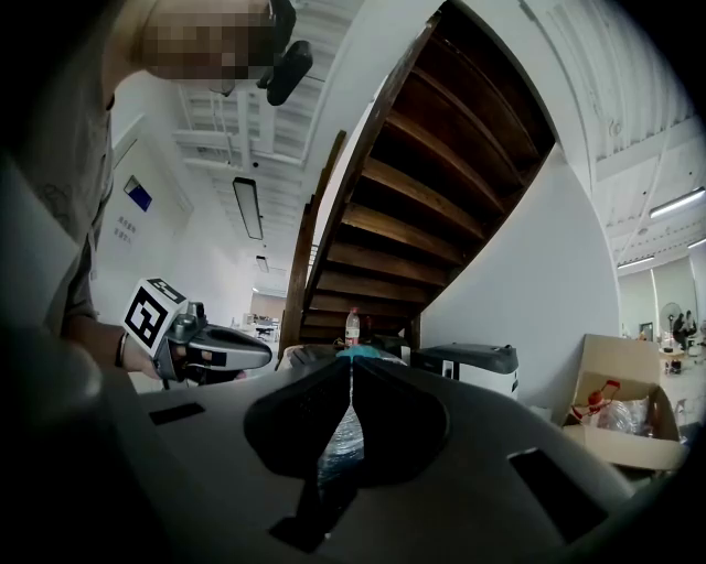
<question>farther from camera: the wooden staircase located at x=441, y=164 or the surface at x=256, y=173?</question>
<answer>surface at x=256, y=173</answer>
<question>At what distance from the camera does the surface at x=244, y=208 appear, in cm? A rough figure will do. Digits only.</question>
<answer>155</answer>
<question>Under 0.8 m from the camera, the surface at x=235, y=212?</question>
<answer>Nope.</answer>
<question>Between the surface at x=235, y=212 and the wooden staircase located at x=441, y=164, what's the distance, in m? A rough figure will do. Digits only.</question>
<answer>2.62</answer>
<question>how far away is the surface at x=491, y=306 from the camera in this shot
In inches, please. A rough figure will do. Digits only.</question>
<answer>44</answer>
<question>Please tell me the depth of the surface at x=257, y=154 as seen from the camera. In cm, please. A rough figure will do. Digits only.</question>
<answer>98</answer>
